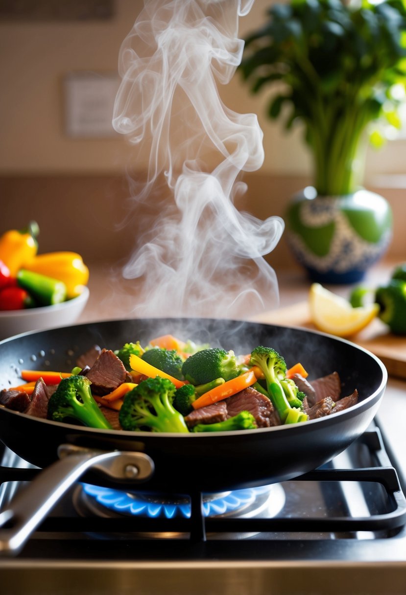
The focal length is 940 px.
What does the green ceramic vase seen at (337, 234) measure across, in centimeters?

15.1 centimeters

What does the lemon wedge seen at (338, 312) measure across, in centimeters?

4.6 centimeters

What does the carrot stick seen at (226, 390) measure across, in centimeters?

1.0 centimeters

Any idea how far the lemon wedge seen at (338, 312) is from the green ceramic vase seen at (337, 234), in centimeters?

25.0 centimeters

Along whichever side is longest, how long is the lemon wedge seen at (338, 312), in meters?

0.075 meters

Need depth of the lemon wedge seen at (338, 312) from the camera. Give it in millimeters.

1116 millimeters

